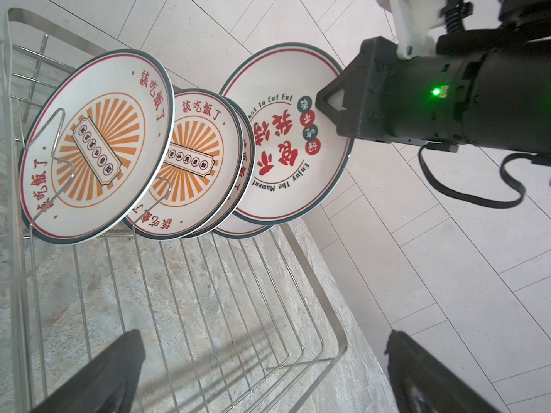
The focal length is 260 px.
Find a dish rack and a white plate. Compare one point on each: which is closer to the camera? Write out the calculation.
Dish rack: at (226, 304), depth ≈ 37.2 cm
White plate: at (115, 98), depth ≈ 25.9 cm
Depths: 25.9 < 37.2
Closer: white plate
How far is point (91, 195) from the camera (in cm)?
23.3
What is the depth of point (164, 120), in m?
0.220
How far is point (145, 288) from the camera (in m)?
0.286
